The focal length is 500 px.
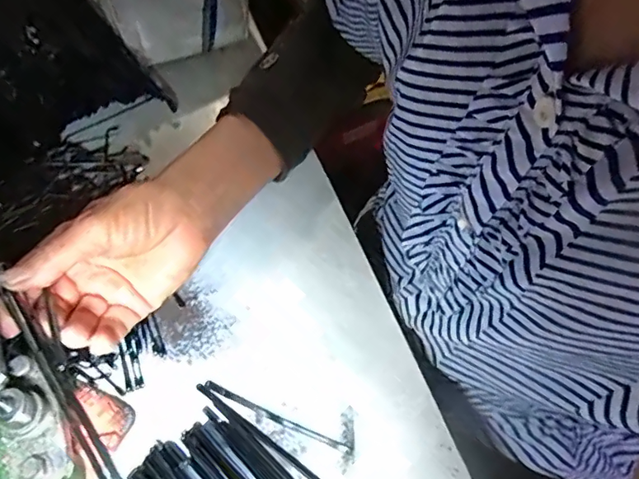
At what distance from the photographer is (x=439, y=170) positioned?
0.249m

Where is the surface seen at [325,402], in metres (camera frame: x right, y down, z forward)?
(0.004, 0.105, 0.313)

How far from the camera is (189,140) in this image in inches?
17.76

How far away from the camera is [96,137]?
0.430 m

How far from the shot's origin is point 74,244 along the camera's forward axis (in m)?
0.275

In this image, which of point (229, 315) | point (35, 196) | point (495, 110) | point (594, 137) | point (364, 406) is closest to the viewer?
point (594, 137)

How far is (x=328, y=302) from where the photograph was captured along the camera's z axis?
34.9 cm

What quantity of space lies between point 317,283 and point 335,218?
0.188ft

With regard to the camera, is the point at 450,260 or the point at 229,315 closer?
the point at 450,260

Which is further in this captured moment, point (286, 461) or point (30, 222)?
point (30, 222)

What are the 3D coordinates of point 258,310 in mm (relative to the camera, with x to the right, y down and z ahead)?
(-42, 50, 344)

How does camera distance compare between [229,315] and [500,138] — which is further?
[229,315]

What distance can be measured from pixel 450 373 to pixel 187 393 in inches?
7.06

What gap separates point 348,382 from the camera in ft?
1.054

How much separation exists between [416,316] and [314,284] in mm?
74

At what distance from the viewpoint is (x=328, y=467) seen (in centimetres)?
29.2

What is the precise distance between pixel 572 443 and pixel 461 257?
200mm

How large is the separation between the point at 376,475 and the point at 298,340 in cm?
9.8

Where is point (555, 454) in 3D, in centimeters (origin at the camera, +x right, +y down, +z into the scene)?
(17.6, 16.1, 36.4)

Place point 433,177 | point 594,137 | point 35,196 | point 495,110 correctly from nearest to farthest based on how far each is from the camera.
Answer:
point 594,137 < point 495,110 < point 433,177 < point 35,196

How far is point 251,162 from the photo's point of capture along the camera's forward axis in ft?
1.162

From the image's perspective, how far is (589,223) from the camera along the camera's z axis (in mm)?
207

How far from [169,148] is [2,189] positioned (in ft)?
0.431
